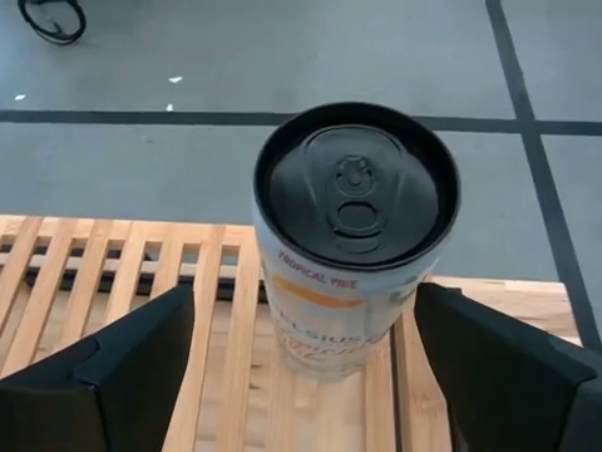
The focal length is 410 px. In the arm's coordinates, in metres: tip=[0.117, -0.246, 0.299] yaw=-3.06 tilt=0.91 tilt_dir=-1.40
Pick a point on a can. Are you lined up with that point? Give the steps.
Can: pixel (300, 329)
Going straight down, the gripper lands at: (311, 298)
Gap right in the image ≈ -0.005 m
Gap up in the image ≈ 0.000 m
Image right, in the arm's axes = (cos(yaw), sin(yaw)) = (cos(-3.06), sin(-3.06)) = (-0.997, -0.082)
Image up, in the arm's axes = (-sin(yaw), cos(yaw)) = (0.082, -0.997)
Move = gap right × image right + gap up × image up = -0.005 × (-0.997, -0.082) + 0.000 × (0.082, -0.997) = (0.005, 0.000) m
Target = tip + move = (0.117, -0.246) + (0.005, 0.000) = (0.122, -0.246) m
Length of the move = √(0.005² + 0.000²) = 0.005 m
Lined up (within 0.02 m)? 0.005 < 0.02, so yes
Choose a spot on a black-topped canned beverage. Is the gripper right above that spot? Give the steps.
Black-topped canned beverage: pixel (356, 239)
Going straight down, the gripper lands at: (311, 298)
Gap right in the image ≈ 0.012 m
Gap up in the image ≈ 0.009 m
Image right, in the arm's axes = (cos(yaw), sin(yaw)) = (cos(-3.06), sin(-3.06)) = (-0.997, -0.082)
Image up, in the arm's axes = (-sin(yaw), cos(yaw)) = (0.082, -0.997)
Move = gap right × image right + gap up × image up = 0.012 × (-0.997, -0.082) + 0.009 × (0.082, -0.997) = (-0.011, -0.010) m
Target = tip + move = (0.117, -0.246) + (-0.011, -0.010) = (0.106, -0.256) m
Length of the move = √((-0.011)² + (-0.010)²) = 0.015 m
Lined up (within 0.02 m)? 0.015 < 0.02, so yes
